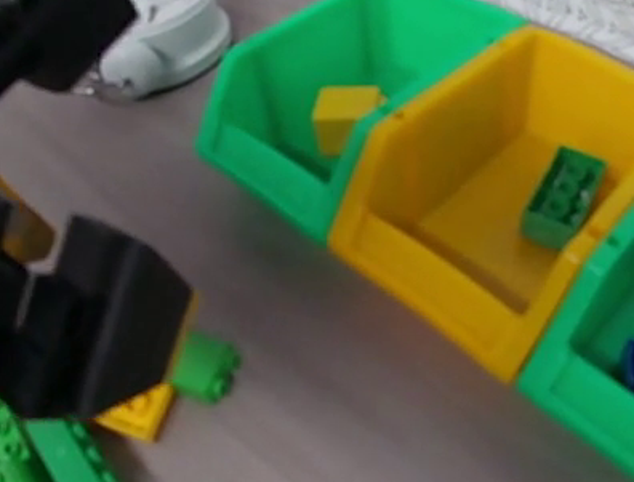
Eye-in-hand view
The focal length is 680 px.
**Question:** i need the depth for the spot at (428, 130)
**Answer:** ~34.5cm.

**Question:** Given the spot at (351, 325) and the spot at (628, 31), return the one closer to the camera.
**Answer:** The spot at (351, 325).

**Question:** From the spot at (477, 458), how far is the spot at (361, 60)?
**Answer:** ~28.9cm.

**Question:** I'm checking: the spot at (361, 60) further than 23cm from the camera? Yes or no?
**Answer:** Yes.

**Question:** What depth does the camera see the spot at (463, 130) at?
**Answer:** ~36.7cm.

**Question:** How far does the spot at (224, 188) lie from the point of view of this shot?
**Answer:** ~43.0cm.

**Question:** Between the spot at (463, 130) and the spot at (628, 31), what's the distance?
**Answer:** ~23.4cm.

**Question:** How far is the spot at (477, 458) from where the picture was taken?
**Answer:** ~29.4cm.

